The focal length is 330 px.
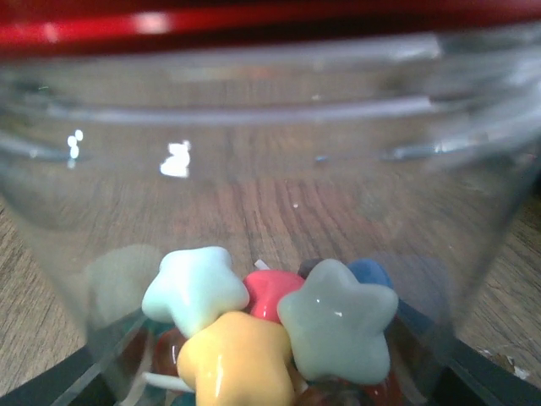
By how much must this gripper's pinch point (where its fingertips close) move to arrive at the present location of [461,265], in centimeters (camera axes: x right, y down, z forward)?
(9.0, -0.5, 6.1)

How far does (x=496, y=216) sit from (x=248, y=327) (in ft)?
0.594

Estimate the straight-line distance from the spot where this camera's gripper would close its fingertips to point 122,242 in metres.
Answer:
0.105

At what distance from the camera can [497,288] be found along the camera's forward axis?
0.475ft

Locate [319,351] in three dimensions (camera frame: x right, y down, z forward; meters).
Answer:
(0.009, 0.027, 0.060)

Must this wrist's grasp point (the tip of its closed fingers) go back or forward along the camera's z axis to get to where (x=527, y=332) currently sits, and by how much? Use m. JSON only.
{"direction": "forward", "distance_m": 0.032}

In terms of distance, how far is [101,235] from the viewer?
17.1 cm

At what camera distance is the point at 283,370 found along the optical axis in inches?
2.28

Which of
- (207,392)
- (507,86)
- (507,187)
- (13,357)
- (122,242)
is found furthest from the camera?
(507,86)

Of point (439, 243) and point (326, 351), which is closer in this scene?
point (326, 351)

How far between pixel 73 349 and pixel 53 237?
73 mm

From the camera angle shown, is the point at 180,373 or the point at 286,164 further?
the point at 286,164

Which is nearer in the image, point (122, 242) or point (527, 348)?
point (527, 348)

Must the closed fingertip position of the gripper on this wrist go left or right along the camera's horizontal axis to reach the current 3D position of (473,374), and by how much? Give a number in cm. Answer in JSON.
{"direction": "right", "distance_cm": 3.4}

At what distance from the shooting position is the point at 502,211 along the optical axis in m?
0.189

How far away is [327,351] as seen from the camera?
6.0cm

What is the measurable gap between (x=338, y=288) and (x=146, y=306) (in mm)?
41

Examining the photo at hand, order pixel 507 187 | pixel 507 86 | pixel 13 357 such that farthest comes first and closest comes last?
pixel 507 86 > pixel 507 187 > pixel 13 357

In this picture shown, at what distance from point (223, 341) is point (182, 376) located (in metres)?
0.010

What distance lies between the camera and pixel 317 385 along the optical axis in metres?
0.060

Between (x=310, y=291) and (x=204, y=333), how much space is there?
23 millimetres

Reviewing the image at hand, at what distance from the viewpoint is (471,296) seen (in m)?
0.142

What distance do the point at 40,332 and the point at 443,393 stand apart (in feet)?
0.453

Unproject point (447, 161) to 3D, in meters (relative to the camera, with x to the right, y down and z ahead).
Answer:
(0.115, -0.027, 0.210)

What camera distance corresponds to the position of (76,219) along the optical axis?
179 millimetres

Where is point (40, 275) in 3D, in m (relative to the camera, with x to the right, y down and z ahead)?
(-0.105, 0.033, 0.150)

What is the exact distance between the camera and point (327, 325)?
0.063m
